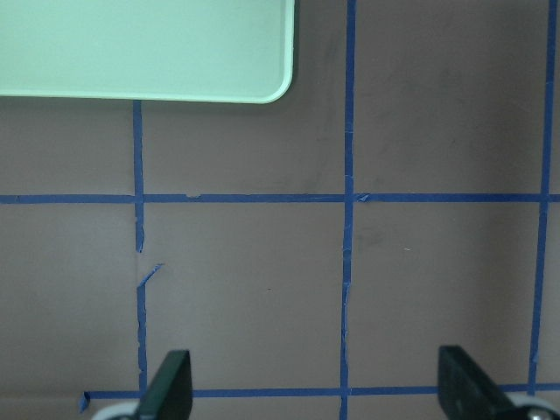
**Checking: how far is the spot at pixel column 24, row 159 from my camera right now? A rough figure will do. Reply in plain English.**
From where the picture was taken, the spot at pixel column 24, row 159 is about 46 cm away.

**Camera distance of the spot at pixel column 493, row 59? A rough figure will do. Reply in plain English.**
The spot at pixel column 493, row 59 sits 47 cm from the camera.

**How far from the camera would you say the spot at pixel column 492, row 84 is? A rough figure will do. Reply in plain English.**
The estimated depth of the spot at pixel column 492, row 84 from the camera is 47 cm.

